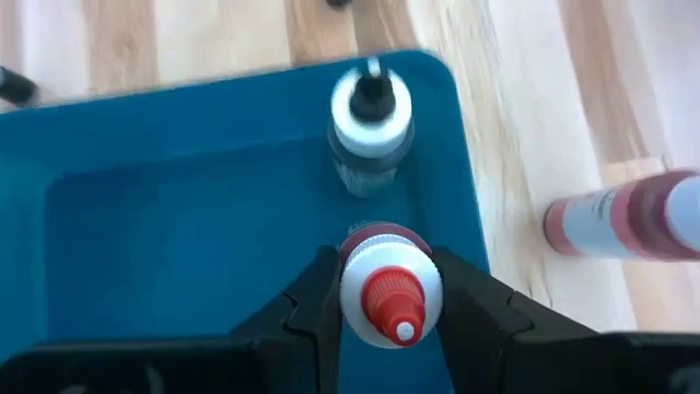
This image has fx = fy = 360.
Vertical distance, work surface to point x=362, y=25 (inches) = 0
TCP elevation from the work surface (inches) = 4
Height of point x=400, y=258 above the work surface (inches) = 5
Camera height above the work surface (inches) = 8
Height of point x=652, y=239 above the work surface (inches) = 3
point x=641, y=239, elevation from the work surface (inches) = 3
